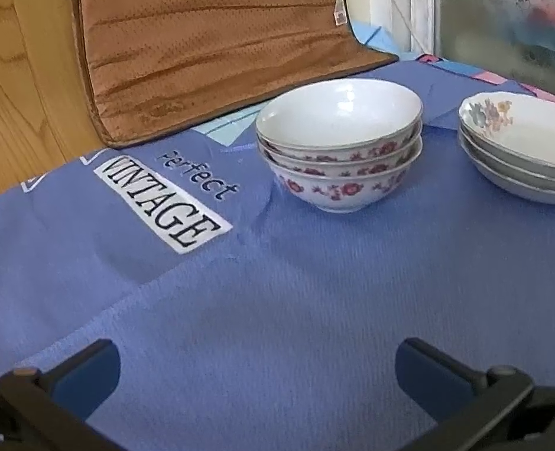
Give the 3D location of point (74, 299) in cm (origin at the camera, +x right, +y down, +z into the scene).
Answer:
(-10.3, 3.7, 20.4)

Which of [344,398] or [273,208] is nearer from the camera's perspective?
[344,398]

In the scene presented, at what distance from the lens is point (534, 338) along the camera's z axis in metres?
0.16

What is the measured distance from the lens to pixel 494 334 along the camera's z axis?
0.16 m

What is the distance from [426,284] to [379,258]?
28 millimetres

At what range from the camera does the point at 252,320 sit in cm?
18.3

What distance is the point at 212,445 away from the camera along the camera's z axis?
136 millimetres

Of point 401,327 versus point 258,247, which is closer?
point 401,327

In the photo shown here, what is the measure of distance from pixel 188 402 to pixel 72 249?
0.450 ft

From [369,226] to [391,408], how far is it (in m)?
0.11

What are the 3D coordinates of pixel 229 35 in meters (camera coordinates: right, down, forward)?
(-0.053, -0.215, 0.464)

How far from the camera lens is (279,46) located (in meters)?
0.50

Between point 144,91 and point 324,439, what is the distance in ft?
1.26

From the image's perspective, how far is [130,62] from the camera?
1.341 feet

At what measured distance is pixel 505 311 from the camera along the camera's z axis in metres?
0.17

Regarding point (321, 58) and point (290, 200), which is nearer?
point (290, 200)

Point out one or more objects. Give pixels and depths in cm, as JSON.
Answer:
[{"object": "blue cloth", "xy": [252, 295], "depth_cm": 19.5}]

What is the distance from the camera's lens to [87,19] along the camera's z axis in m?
0.37
